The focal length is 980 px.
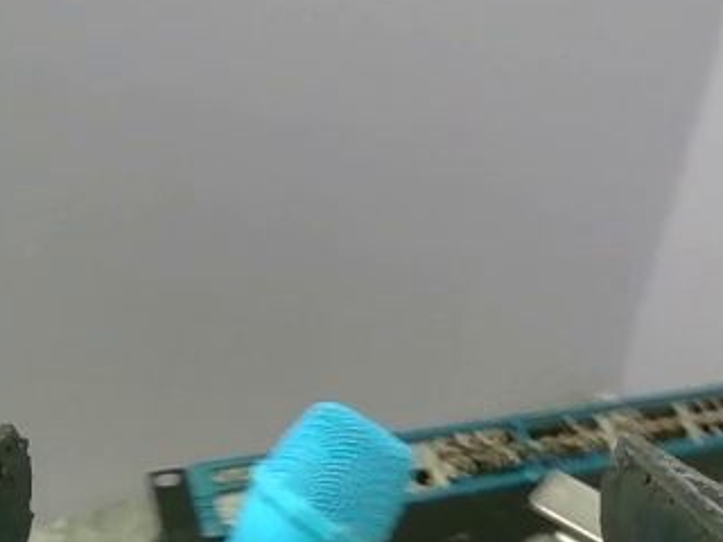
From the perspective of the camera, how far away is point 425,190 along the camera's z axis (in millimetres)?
939

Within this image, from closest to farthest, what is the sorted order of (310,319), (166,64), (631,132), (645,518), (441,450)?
(645,518) → (441,450) → (166,64) → (310,319) → (631,132)

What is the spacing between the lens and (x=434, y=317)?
3.342 feet

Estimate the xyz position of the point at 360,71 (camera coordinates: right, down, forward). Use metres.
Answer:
(-0.001, -0.169, 0.847)

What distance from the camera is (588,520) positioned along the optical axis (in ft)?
1.80

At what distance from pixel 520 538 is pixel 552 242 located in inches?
17.57

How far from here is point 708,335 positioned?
3.582 ft

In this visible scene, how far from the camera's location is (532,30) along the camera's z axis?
0.92m

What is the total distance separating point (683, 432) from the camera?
0.64 metres

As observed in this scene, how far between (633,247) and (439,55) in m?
0.38

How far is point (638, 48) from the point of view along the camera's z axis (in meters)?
0.99

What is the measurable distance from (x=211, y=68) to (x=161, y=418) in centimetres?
32.8

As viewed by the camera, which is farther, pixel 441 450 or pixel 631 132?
pixel 631 132

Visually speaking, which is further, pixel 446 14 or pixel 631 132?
pixel 631 132

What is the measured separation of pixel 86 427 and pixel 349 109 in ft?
1.20

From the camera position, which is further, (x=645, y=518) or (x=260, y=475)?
(x=260, y=475)

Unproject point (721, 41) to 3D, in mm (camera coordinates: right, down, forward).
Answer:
(378, -239, 1041)

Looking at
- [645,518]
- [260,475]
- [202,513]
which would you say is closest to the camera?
[645,518]

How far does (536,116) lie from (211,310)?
36.8 cm

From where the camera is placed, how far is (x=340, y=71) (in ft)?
2.75

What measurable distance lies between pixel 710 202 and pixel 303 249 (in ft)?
1.55

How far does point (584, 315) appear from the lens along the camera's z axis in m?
1.13

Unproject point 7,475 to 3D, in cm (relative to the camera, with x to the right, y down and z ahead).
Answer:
(-5.0, 2.9, 13.5)
